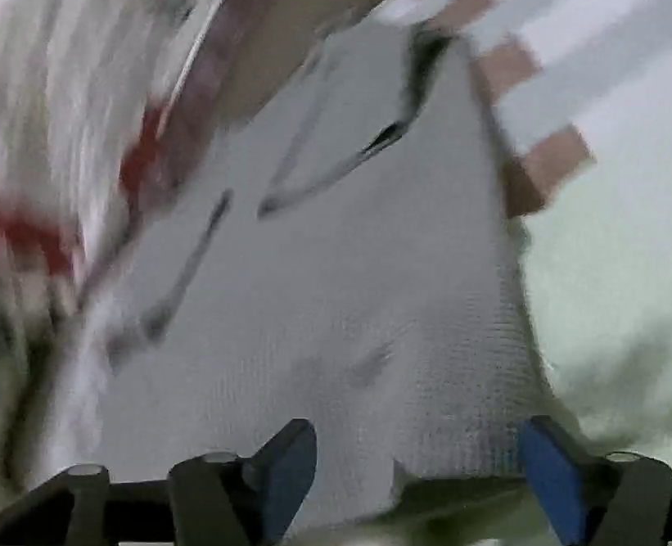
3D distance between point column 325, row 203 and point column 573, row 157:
21 centimeters.
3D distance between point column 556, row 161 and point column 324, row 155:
25 centimeters.
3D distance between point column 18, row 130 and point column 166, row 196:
26 centimeters.
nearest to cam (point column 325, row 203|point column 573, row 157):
Point column 573, row 157.
